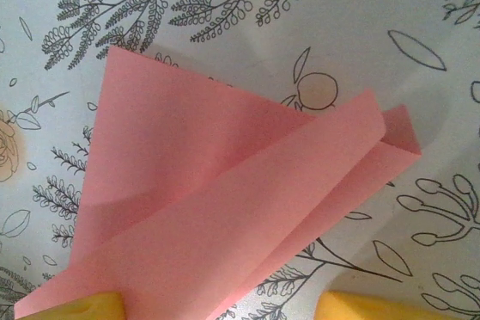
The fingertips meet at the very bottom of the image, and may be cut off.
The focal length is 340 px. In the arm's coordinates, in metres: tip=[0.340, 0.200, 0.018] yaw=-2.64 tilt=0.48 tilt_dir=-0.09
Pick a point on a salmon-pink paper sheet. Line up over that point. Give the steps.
Salmon-pink paper sheet: at (213, 181)
Going straight down, the gripper lands at: (226, 306)
Gap right in the picture ≈ -0.002 m
Gap up in the picture ≈ 0.036 m
Picture right, in the arm's axes = (cos(yaw), sin(yaw)) = (cos(-2.64), sin(-2.64)) = (-0.877, -0.481)
Picture up, in the arm's axes = (-sin(yaw), cos(yaw)) = (0.481, -0.877)
Move = gap right × picture right + gap up × picture up = -0.002 × (-0.877, -0.481) + 0.036 × (0.481, -0.877) = (0.019, -0.031) m
Goal = tip + move = (0.340, 0.200) + (0.019, -0.031) = (0.359, 0.169) m
Length of the move = √(0.019² + (-0.031)²) = 0.036 m
Lined up already (within 0.02 m)? 0.036 ≥ 0.02, so no
